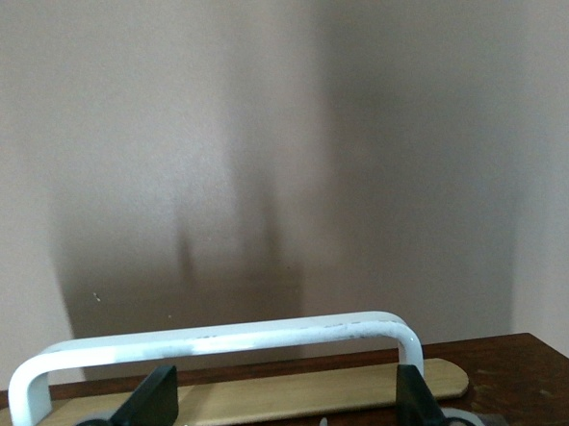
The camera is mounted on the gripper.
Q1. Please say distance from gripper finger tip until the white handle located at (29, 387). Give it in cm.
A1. I estimate 10.3 centimeters.

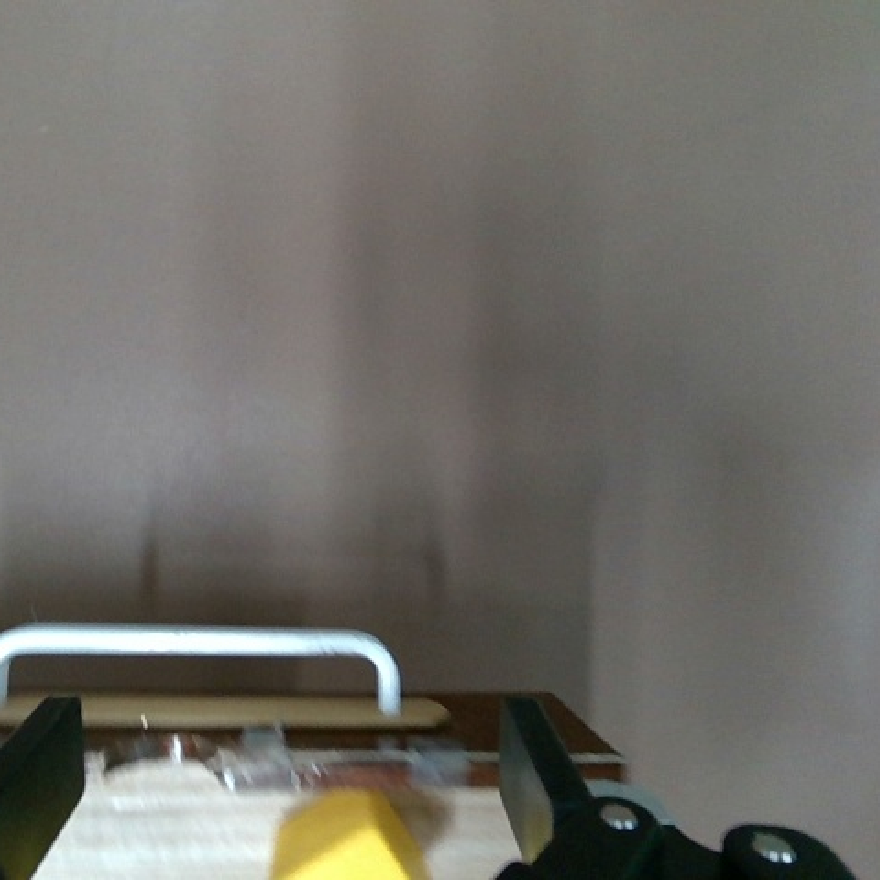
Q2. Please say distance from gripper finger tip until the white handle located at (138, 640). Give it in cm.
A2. I estimate 16.5 centimeters.

